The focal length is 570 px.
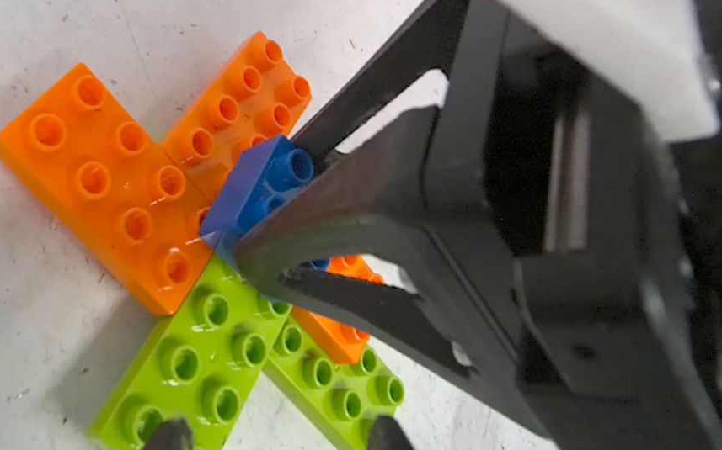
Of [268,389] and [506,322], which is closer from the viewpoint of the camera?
[506,322]

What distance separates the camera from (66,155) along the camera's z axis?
0.433 feet

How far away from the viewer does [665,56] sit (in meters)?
0.073

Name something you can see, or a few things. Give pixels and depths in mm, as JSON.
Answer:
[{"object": "little blue brick", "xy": [262, 191], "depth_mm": 150}]

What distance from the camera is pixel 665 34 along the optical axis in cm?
7.2

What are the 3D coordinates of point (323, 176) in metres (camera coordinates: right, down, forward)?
(-0.009, -0.010, 0.121)

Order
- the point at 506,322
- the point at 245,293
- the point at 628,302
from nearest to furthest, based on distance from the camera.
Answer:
the point at 628,302
the point at 506,322
the point at 245,293

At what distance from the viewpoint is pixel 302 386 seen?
0.607 ft

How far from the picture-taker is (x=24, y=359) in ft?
0.445

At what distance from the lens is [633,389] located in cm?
7.8

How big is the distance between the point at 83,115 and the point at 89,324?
0.054 meters

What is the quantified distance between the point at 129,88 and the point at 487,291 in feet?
0.416

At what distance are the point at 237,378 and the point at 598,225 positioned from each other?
11.5 cm

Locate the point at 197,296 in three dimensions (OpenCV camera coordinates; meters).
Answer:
(-0.045, 0.018, 0.154)

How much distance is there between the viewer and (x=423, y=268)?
10.0cm

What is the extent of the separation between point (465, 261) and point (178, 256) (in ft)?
0.282

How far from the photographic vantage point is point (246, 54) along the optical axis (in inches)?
7.21
